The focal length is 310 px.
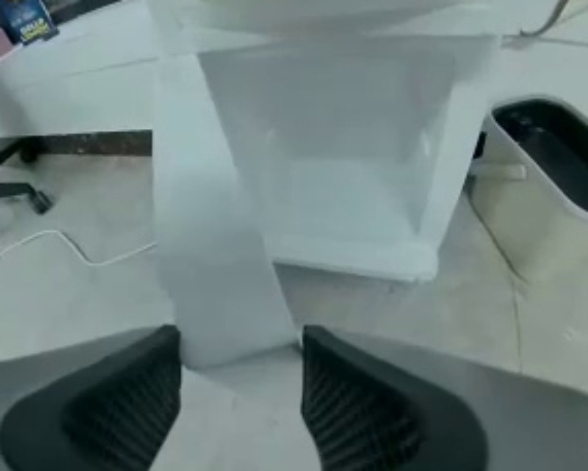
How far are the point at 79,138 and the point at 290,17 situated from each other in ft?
3.17

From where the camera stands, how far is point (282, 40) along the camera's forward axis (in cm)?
21.7

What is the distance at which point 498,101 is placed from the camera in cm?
50.5

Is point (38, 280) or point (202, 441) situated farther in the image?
point (38, 280)

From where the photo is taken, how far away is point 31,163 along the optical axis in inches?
36.32

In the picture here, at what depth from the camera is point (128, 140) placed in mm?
782

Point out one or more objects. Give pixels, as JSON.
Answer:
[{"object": "grey bin", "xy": [564, 165]}]

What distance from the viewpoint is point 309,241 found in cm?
51.4

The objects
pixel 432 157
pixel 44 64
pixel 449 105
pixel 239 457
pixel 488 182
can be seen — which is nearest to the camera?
pixel 449 105

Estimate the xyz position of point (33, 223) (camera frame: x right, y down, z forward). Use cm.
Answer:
(-76.5, -0.6, 73.1)

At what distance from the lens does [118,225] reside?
681 mm

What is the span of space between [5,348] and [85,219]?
0.38m

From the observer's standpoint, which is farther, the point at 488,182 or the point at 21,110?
the point at 21,110

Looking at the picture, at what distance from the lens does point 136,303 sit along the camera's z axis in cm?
56.5

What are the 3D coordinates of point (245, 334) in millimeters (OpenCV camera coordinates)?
(-16, 35, 109)

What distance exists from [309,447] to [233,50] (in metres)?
0.49

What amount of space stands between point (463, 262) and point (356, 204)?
0.22 m

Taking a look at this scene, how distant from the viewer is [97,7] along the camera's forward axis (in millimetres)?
688
